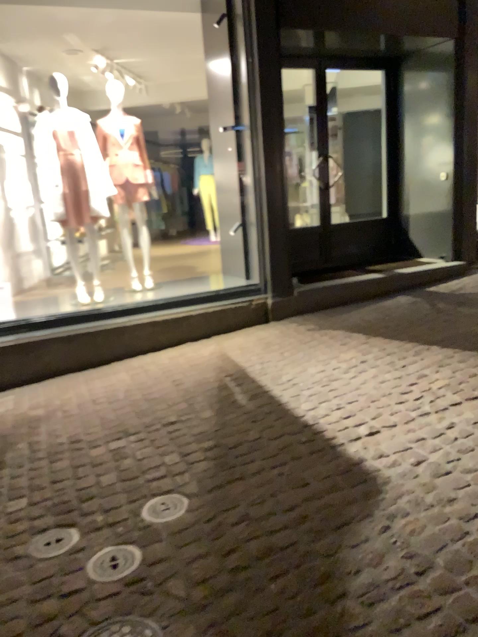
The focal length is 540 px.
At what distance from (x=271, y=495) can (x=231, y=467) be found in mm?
326

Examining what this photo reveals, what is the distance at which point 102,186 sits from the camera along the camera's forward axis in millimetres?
4617

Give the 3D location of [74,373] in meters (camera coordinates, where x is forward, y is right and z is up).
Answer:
(4.20, -1.28, -0.49)

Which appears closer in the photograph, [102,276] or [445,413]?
[445,413]

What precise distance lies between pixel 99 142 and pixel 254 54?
1507 millimetres

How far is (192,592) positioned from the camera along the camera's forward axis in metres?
1.83

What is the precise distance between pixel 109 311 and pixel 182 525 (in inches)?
99.9

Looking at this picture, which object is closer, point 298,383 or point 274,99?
point 298,383

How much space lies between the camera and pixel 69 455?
2.89 m

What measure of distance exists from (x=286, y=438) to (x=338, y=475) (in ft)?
1.50

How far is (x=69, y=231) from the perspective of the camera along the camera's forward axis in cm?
448

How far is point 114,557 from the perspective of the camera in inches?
80.7

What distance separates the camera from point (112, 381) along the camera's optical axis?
3943 millimetres

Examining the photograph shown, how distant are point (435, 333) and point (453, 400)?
1124mm

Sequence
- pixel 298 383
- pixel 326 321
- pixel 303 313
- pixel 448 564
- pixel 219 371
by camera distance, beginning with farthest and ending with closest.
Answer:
1. pixel 303 313
2. pixel 326 321
3. pixel 219 371
4. pixel 298 383
5. pixel 448 564

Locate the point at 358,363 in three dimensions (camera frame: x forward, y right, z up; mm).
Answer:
(3646, 821, -353)

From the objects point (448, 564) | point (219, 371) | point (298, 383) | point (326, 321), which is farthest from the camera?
point (326, 321)

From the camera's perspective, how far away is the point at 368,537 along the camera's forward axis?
6.43 ft

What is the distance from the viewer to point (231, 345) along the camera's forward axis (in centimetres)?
436

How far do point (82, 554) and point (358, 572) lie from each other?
1057 millimetres

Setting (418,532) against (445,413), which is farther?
(445,413)

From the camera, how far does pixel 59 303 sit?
4.41 m

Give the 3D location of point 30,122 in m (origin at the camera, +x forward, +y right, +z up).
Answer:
(4.31, -1.68, 1.53)
